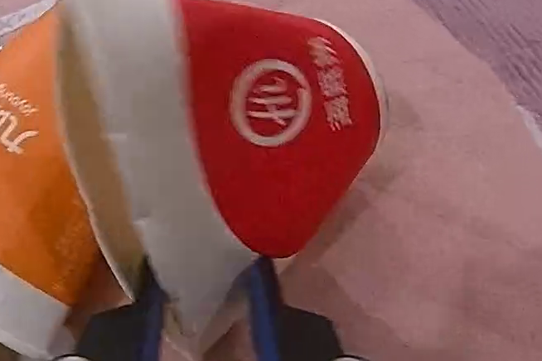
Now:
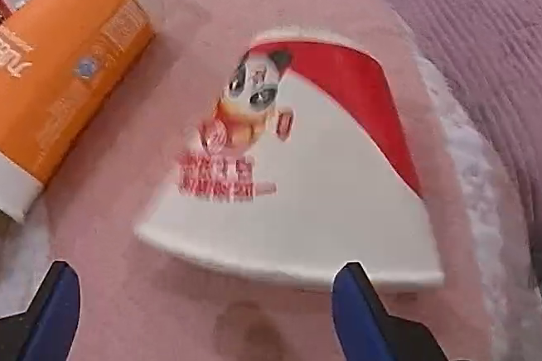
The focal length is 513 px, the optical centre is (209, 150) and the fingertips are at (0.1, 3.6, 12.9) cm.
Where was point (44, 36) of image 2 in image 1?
[47, 84]
